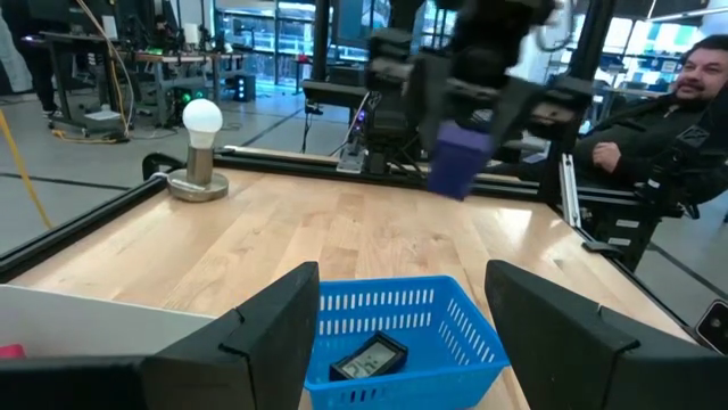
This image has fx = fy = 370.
Q: Which one is deeper in the image, pixel (389, 201) or pixel (638, 29)?
A: pixel (638, 29)
Q: Which one is deeper in the image, pixel (338, 345) or pixel (341, 35)?
A: pixel (341, 35)
Q: Which one is deeper in the image, pixel (27, 162) or pixel (611, 213)?
A: pixel (27, 162)
Q: the depth at pixel (158, 75)?
A: about 175.1 inches
